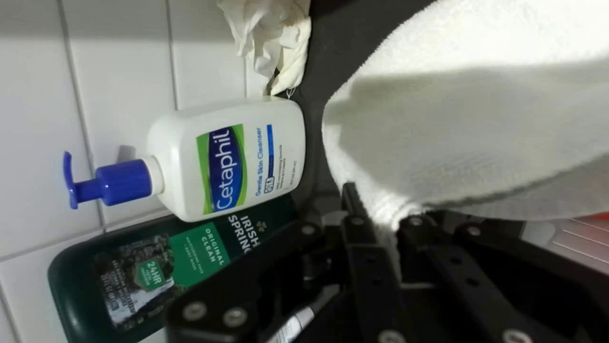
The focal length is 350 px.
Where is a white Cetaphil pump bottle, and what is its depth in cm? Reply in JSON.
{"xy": [222, 163], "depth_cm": 29.4}
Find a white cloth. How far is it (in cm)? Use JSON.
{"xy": [269, 23], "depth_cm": 28.6}
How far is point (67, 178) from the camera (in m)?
0.242
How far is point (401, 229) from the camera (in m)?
0.126
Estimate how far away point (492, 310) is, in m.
0.076
